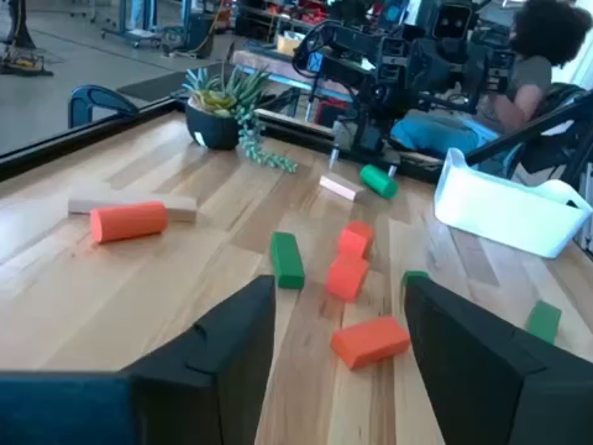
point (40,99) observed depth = 3268mm
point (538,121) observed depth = 669mm
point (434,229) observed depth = 555mm
